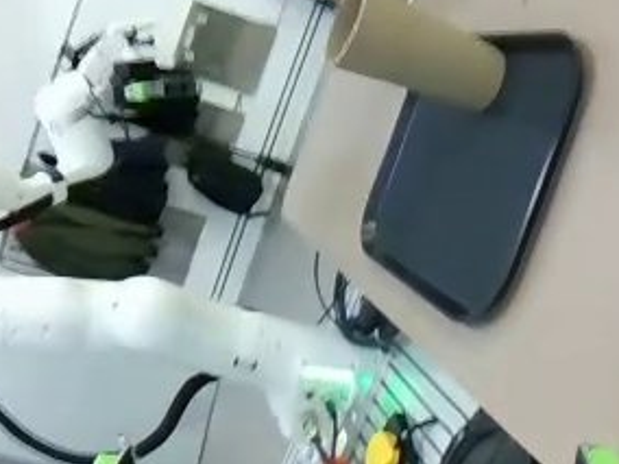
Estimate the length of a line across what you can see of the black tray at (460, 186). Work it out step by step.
Physical size ~ 26.4 cm
Edge pixels: (421, 292), (521, 34)
Size in the image = sqrt((521 - 421)**2 + (292 - 34)**2) = 277 px
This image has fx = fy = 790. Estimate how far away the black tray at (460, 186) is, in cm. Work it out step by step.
Distance = focal length * physical size / size in the image = 790 * 26.4 / 277 = 75.3 cm
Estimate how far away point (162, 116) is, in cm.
423.7
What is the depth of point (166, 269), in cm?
464.0
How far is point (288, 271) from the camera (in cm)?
405.8
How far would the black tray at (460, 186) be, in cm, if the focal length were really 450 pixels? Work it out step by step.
Distance = focal length * physical size / size in the image = 450 * 26.4 / 277 = 42.9 cm
